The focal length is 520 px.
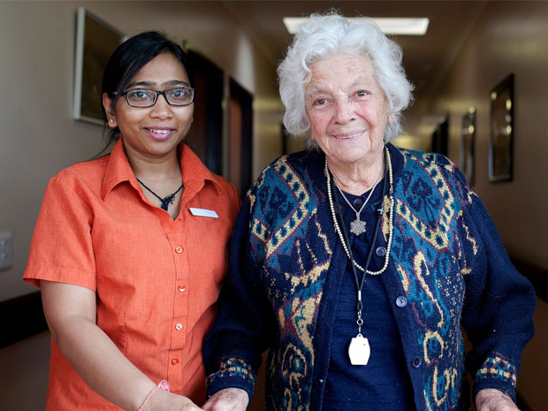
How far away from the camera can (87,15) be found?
259 centimetres

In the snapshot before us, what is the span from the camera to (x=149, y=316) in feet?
4.36

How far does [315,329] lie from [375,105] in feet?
2.07

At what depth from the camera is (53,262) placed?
1252 millimetres

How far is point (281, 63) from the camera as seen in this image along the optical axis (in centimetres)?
158

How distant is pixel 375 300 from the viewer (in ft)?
4.41

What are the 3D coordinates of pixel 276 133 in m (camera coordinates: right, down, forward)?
(0.04, -1.24, 8.97)

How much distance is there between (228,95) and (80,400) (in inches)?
180

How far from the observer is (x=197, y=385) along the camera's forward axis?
1.45 m

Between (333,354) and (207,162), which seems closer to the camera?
(333,354)

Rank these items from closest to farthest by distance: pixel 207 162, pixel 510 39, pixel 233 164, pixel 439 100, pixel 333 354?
pixel 333 354
pixel 510 39
pixel 207 162
pixel 233 164
pixel 439 100

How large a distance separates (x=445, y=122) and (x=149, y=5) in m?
6.21

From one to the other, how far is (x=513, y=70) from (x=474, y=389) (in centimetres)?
328

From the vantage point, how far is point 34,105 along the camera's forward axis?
223cm

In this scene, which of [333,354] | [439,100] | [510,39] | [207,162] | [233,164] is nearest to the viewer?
[333,354]

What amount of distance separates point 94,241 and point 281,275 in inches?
19.4

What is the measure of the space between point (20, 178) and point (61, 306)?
3.56 ft

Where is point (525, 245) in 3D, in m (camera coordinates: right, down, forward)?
(1.69, 0.27, 3.45)

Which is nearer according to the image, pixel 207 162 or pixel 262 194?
pixel 262 194

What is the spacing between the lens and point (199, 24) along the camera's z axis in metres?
4.57

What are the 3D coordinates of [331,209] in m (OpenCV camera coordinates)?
(0.16, 0.01, 1.44)

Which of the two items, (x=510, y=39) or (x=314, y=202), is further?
(x=510, y=39)

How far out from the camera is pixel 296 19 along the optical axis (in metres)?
5.96
